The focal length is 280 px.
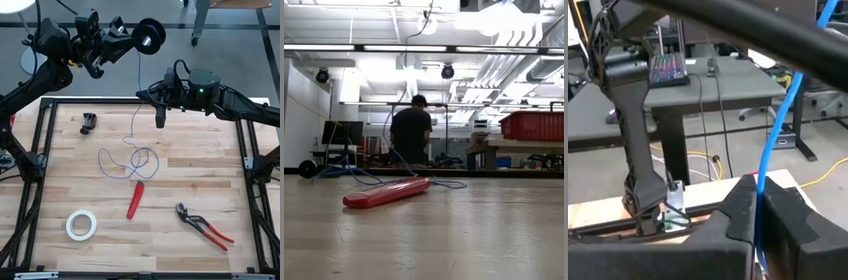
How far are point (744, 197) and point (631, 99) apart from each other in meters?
0.428

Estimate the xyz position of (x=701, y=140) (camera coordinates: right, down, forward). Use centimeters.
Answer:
(-5.9, 0.8, 268.5)

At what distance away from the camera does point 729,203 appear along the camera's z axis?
0.079 m

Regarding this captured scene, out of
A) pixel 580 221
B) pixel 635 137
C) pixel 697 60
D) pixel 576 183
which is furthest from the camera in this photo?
pixel 576 183

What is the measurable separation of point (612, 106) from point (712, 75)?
1.261ft

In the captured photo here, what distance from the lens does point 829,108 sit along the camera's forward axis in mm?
3074

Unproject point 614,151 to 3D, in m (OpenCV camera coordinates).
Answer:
(-0.847, 0.109, 2.585)

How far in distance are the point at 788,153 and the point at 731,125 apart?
781mm

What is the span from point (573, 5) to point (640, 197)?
264.0 cm

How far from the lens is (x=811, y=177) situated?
2046 mm

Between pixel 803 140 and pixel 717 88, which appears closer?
pixel 717 88

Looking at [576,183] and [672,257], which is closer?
[672,257]

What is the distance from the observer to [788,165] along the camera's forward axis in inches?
86.99

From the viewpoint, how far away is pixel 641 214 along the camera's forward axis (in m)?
0.609

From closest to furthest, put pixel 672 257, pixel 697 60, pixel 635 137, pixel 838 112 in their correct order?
1. pixel 672 257
2. pixel 635 137
3. pixel 697 60
4. pixel 838 112

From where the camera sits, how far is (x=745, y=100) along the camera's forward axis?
0.850 m

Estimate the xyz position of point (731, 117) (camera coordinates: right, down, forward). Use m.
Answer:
(0.276, -0.251, 3.108)

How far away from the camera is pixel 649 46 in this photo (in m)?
0.451

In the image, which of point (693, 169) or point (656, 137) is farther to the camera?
point (693, 169)

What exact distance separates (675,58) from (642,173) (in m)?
0.754

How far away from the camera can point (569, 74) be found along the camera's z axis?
309.4 cm

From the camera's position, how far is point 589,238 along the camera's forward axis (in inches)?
24.51

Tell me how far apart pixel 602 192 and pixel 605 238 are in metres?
1.546
